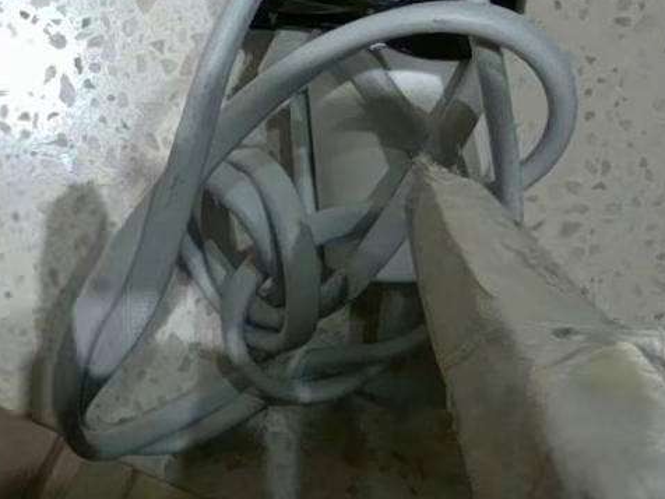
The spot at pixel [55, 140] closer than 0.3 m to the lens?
yes
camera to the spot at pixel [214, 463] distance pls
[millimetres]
203 mm
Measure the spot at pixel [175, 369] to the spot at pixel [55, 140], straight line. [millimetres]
58 mm
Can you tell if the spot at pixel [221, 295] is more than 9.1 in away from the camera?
no
